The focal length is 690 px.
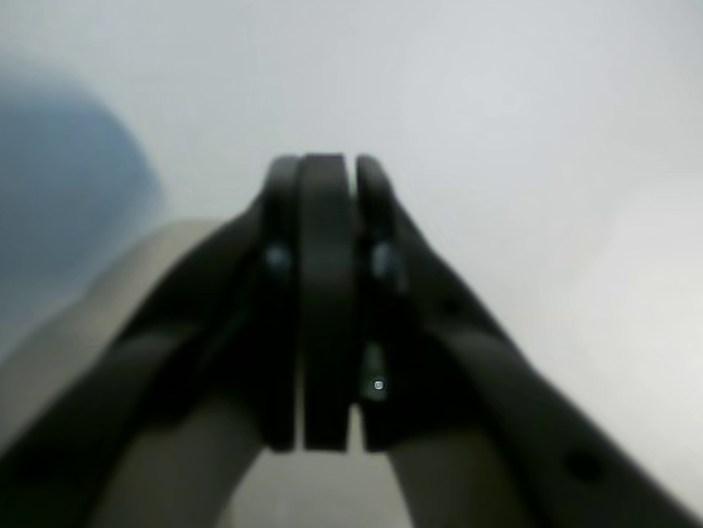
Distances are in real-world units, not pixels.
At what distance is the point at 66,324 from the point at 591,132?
0.13 metres

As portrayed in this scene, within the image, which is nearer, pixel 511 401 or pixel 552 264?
pixel 511 401

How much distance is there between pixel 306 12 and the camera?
15.0 centimetres

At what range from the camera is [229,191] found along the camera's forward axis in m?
0.15

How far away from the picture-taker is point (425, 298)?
0.290ft

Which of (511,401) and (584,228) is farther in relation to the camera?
(584,228)

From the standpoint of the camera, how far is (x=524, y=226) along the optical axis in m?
0.16

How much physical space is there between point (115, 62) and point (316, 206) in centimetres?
7.2

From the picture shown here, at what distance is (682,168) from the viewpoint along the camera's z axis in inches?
6.48

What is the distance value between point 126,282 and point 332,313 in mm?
71

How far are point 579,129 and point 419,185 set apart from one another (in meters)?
0.04

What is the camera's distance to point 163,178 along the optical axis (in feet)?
0.48

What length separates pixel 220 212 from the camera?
5.88 inches

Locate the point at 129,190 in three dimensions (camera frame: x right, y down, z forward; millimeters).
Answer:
(-48, -16, 147)

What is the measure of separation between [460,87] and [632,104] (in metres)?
0.04

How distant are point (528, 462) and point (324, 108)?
10.4 cm

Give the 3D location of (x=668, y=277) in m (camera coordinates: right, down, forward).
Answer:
(0.074, 0.003, 0.165)

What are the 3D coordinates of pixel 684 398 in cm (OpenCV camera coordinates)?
(7.9, 3.2, 16.7)

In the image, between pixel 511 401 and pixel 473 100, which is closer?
pixel 511 401

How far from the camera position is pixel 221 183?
149 millimetres

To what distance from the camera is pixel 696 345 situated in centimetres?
16.7
